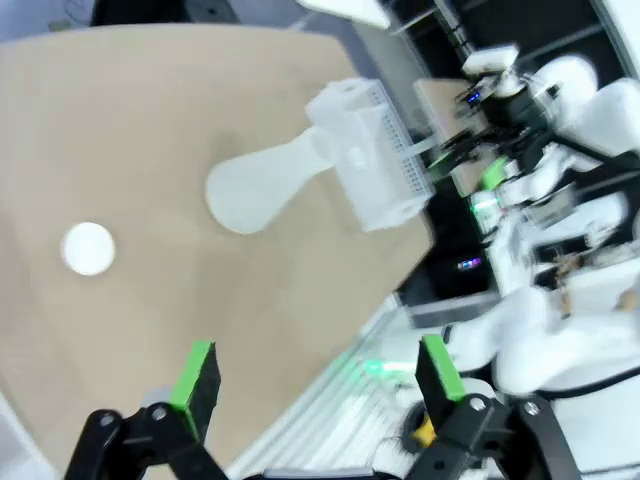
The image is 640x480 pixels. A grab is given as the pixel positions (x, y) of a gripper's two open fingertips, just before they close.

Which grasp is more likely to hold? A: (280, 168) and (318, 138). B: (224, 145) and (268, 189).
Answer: A

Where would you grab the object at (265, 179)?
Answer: [[280, 134], [312, 187]]

